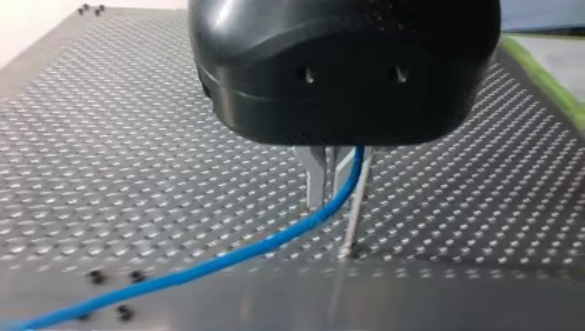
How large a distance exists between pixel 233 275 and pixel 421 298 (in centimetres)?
14.6

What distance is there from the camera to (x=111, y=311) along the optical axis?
0.297 meters

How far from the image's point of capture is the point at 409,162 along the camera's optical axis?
18.48 inches

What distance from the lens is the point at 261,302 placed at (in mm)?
310

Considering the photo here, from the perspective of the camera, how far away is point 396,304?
31.8cm

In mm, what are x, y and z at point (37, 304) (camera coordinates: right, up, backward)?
(-183, -89, -297)

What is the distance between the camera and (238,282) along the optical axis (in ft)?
1.064

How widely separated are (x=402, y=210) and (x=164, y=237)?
0.219 meters

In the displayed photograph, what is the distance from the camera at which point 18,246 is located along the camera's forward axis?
33.8 centimetres

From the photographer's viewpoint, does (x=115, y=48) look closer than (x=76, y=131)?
No

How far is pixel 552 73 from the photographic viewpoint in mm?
706

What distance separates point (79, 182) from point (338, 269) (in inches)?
10.29

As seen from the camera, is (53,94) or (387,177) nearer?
(387,177)

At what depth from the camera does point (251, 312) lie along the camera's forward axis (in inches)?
11.95

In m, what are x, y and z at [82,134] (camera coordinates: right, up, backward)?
(-0.241, 0.049, -0.471)

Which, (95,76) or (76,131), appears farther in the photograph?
(95,76)

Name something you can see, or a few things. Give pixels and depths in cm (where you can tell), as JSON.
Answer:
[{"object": "thin post", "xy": [355, 210], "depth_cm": 33.0}, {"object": "blue cable", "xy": [228, 261]}]

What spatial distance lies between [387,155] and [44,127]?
1.280 ft
